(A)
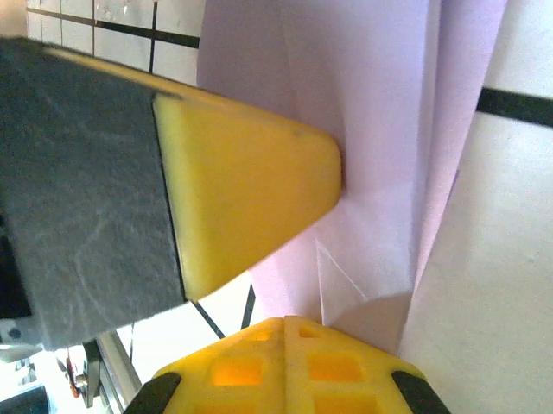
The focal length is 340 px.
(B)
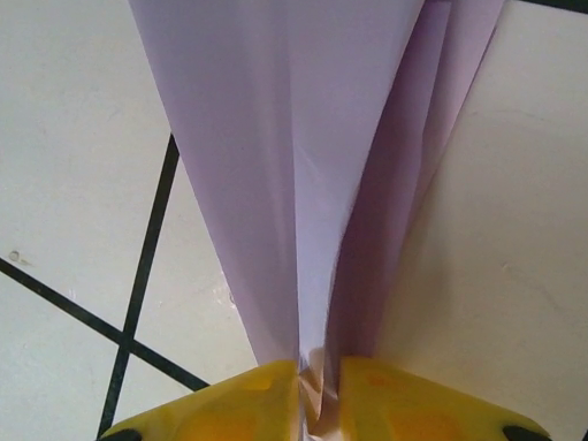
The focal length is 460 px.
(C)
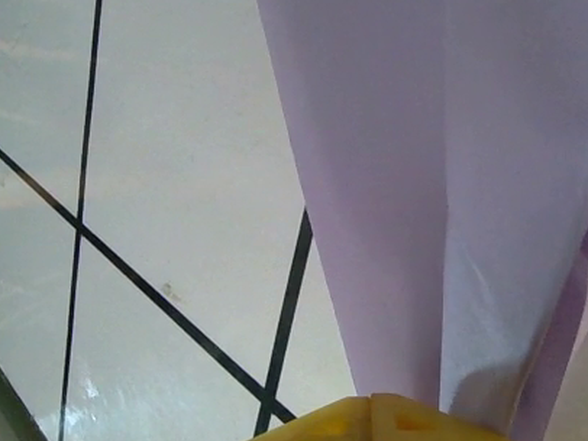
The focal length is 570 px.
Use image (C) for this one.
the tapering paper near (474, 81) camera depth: 8.5 cm.
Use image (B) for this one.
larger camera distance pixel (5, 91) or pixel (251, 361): Pixel (5, 91).
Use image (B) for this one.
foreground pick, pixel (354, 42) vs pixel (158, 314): Pixel (354, 42).
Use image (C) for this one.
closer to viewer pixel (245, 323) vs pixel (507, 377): Pixel (507, 377).
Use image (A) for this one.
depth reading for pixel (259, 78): 9.9 cm.
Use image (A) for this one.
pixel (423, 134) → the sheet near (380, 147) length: 1.0 cm.
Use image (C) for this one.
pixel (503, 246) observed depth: 8.4 cm.
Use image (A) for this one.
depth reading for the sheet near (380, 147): 7.2 cm.
